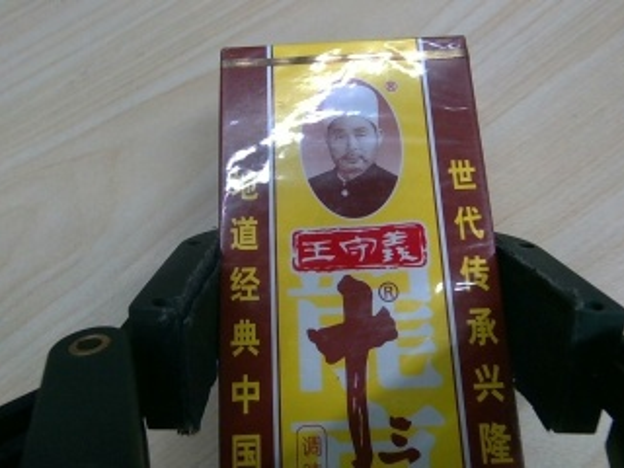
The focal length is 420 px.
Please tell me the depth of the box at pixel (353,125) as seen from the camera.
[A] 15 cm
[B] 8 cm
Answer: B
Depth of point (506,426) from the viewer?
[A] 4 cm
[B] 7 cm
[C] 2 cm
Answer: B
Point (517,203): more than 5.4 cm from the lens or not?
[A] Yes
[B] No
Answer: A
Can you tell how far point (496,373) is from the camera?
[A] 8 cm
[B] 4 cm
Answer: A
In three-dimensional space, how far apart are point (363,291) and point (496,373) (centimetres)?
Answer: 3 cm
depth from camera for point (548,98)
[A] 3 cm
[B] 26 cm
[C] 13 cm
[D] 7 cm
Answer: C
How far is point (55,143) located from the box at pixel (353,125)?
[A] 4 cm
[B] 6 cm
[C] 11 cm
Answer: C
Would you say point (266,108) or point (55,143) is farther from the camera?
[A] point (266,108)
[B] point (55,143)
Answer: B
